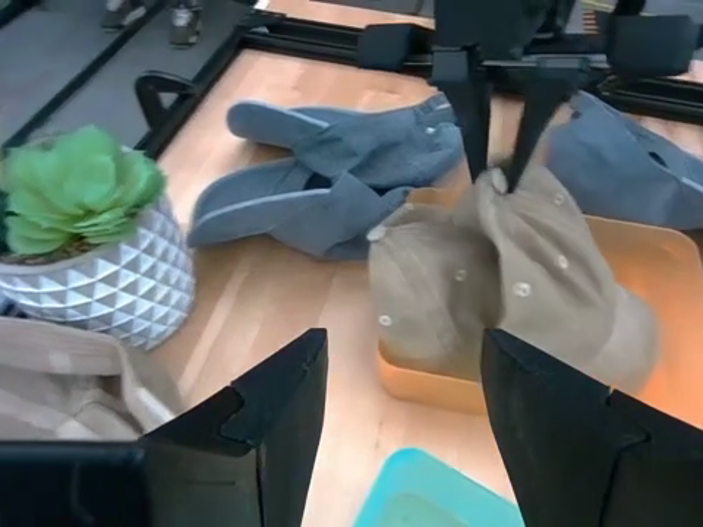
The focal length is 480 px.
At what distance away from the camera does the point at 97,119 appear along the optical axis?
1.939 metres

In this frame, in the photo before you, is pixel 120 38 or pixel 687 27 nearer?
pixel 687 27

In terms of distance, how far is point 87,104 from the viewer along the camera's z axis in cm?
200.2

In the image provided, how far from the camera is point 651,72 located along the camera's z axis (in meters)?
0.242

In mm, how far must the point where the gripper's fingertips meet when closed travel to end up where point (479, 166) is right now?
239

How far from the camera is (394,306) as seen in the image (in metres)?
0.331

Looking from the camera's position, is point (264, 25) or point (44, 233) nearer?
point (44, 233)

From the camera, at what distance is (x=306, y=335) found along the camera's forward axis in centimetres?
9.9

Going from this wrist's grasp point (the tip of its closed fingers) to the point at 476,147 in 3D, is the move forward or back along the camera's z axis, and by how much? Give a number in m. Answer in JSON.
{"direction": "forward", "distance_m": 0.203}

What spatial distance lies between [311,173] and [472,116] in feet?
0.777

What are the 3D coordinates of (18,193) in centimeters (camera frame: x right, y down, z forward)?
(-20.1, -4.2, 28.9)

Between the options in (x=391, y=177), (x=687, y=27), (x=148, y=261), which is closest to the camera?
(x=687, y=27)

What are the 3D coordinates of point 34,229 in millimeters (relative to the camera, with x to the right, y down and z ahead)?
(-191, -21, 288)

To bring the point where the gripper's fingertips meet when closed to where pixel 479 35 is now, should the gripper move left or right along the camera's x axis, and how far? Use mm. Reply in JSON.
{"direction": "right", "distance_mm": 61}

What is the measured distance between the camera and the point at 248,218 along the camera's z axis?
0.415 m

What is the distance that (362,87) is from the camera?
65.7cm

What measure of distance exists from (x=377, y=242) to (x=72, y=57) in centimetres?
247.5

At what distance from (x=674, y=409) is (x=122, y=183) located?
44.7cm

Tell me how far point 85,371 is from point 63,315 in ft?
0.154

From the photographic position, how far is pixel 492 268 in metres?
0.341

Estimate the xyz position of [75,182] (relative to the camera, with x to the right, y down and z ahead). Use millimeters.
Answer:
(-177, -52, 307)

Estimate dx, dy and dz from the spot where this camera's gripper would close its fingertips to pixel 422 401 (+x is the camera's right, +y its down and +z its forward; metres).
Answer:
(0.042, 0.087, 0.257)

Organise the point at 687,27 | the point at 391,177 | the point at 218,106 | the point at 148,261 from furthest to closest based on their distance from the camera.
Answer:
the point at 218,106 > the point at 391,177 > the point at 148,261 > the point at 687,27

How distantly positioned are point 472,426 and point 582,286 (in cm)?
13.8

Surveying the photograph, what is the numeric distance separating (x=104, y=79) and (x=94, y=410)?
2.173 m

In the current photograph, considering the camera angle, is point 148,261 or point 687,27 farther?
point 148,261

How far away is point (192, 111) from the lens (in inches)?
23.93
